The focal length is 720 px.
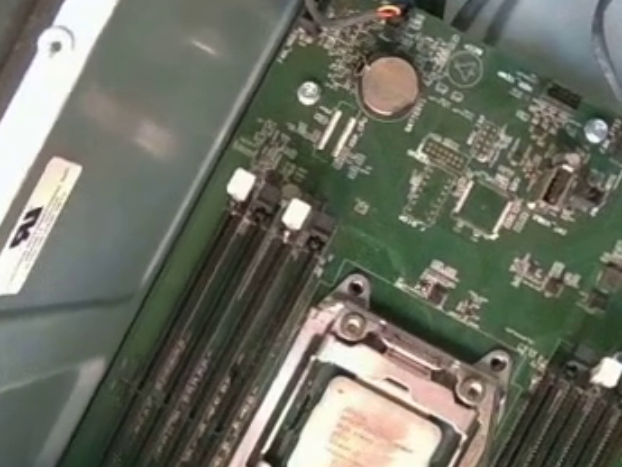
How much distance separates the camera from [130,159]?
178 millimetres

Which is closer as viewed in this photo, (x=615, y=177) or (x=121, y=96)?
(x=121, y=96)

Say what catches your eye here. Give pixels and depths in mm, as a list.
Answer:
- silver cpu cover (437, 375): 242 mm

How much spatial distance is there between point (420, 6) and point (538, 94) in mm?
54

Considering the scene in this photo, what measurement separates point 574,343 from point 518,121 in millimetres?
80

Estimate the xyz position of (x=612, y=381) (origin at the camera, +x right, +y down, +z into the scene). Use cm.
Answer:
(9.8, 4.8, 22.7)

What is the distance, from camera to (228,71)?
0.219m

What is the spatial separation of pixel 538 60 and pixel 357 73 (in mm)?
71

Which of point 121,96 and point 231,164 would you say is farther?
point 231,164

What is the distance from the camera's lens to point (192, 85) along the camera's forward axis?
19.4 cm

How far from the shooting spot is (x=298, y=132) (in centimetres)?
25.2

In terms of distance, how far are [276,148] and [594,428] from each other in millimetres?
146

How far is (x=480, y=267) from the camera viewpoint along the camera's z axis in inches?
9.76

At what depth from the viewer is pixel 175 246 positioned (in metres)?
0.251

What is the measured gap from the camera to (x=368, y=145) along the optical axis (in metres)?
0.251

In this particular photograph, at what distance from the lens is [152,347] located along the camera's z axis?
0.246 m

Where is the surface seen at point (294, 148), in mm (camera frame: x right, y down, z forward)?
(-6, -29, 252)

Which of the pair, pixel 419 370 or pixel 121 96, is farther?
pixel 419 370
